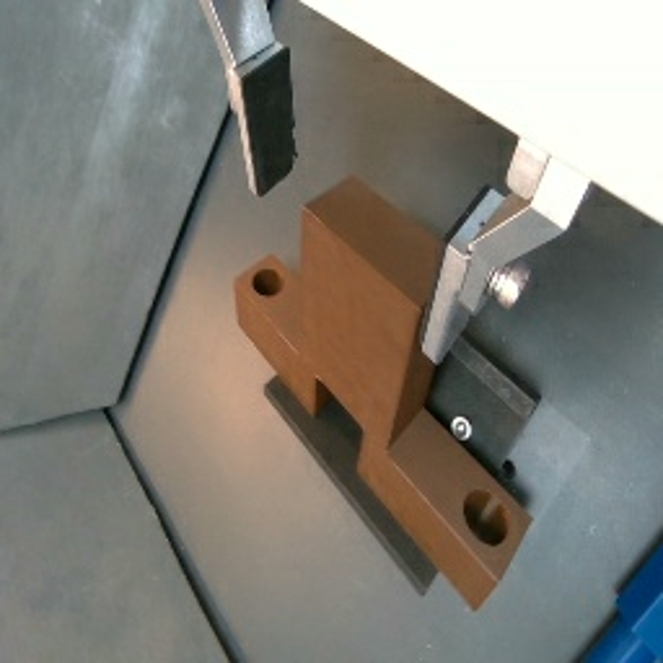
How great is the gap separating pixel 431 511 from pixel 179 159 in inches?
10.52

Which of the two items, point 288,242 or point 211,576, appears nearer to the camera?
point 288,242

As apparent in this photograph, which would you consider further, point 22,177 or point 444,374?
point 22,177

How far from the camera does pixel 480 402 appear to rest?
0.680 feet

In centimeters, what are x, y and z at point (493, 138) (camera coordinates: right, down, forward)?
(9.1, -7.8, 21.7)

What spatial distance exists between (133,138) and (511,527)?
319 mm

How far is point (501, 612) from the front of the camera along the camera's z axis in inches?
7.98

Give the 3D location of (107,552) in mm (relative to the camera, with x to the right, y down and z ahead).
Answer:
(-170, 131, 315)

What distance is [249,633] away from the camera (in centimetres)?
28.3

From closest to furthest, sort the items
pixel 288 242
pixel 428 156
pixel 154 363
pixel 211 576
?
1. pixel 428 156
2. pixel 288 242
3. pixel 211 576
4. pixel 154 363

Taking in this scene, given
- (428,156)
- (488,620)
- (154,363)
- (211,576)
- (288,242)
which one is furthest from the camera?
(154,363)

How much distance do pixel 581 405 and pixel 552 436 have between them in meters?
0.017

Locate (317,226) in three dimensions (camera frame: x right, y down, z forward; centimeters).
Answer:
(-0.3, -3.1, 16.1)

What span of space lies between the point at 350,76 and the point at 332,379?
0.159 metres

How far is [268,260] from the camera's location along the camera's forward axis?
25.2cm

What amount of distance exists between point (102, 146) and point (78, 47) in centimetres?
5.2

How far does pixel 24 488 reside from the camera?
34.0cm

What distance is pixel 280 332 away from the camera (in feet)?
0.727

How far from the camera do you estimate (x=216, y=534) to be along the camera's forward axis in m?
0.304

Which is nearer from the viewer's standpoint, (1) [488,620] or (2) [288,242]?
(1) [488,620]

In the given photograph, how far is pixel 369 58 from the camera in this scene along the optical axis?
0.258m

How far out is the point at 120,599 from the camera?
29.9cm

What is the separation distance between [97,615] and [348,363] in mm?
255
